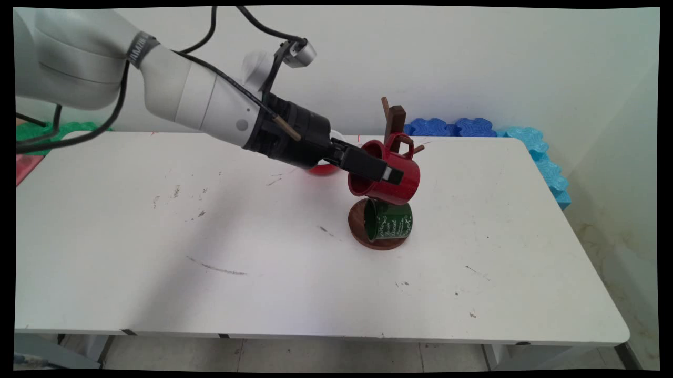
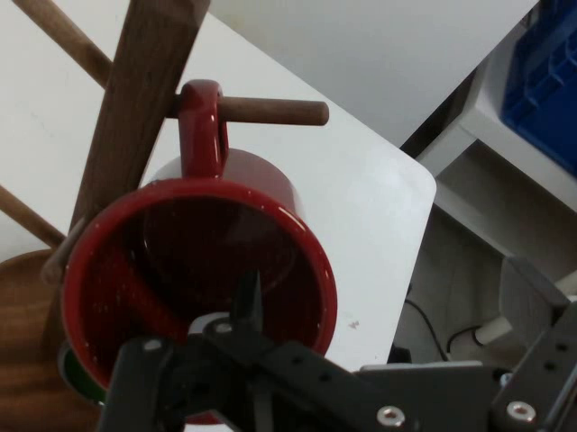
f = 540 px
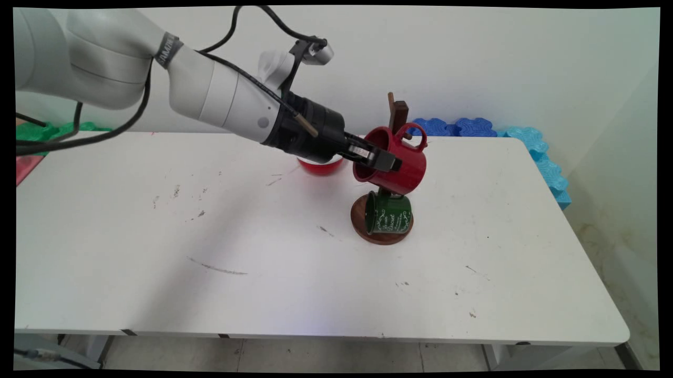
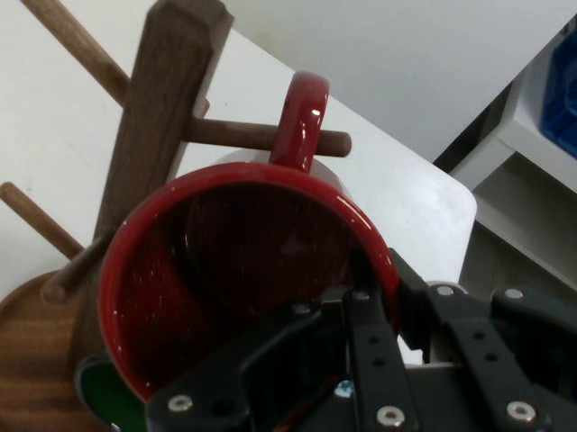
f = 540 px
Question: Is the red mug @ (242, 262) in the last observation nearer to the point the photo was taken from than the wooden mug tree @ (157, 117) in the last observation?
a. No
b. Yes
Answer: a. No

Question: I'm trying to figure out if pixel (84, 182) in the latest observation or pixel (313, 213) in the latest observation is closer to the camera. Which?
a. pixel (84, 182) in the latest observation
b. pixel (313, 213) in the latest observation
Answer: b. pixel (313, 213) in the latest observation

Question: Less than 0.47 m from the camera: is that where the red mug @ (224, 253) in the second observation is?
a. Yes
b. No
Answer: a. Yes

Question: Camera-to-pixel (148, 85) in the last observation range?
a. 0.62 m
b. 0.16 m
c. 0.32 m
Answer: b. 0.16 m

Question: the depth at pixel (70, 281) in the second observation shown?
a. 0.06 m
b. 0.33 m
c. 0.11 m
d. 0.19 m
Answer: d. 0.19 m

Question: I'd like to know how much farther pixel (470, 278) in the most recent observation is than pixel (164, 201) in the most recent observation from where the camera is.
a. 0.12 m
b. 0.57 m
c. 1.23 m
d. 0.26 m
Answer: c. 1.23 m

